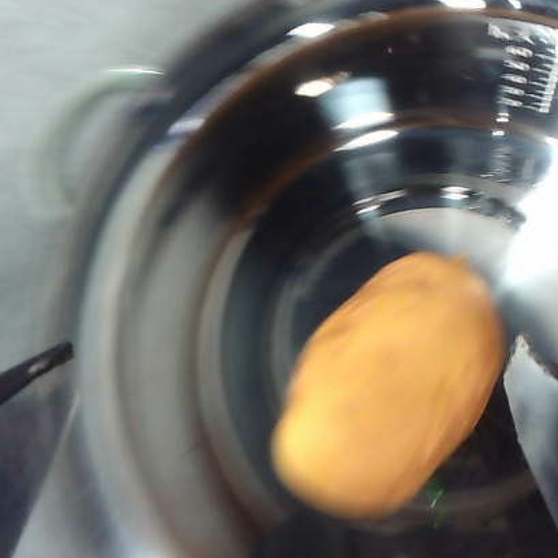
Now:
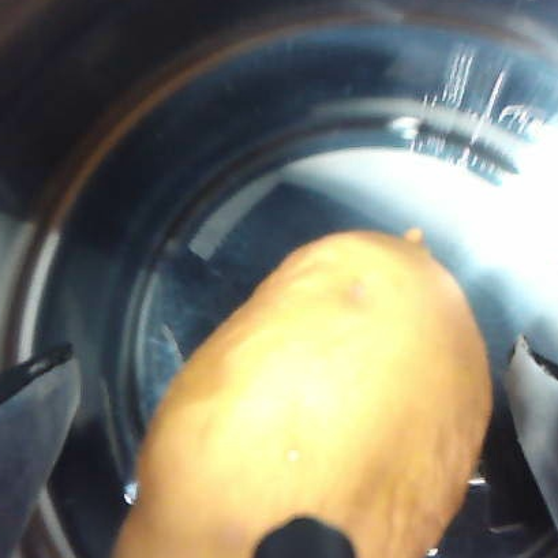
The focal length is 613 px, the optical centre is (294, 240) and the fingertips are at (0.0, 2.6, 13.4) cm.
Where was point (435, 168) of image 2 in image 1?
[476, 218]
